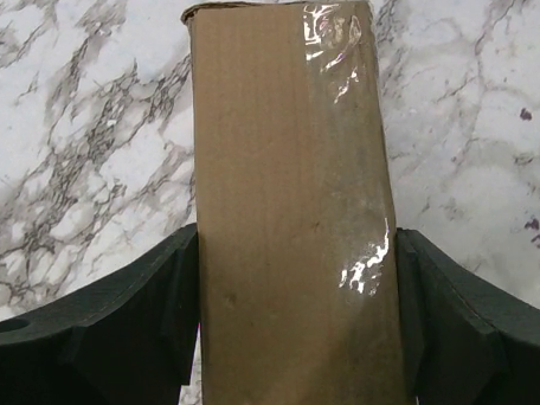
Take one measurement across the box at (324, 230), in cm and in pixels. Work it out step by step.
Real size ≈ 5.8 cm
Opposite edges: (201, 237), (395, 227)
Apparent size = sqrt((395 - 201)^2 + (237 - 227)^2) = 194 px
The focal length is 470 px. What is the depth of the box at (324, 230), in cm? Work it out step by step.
Distance = focal length * real size / apparent size = 470 * 5.8 / 194 = 14.1 cm
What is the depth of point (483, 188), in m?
0.323
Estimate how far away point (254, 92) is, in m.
0.145
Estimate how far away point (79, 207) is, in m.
0.362
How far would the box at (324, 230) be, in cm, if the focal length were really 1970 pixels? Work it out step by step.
Distance = focal length * real size / apparent size = 1970 * 5.8 / 194 = 58.9 cm
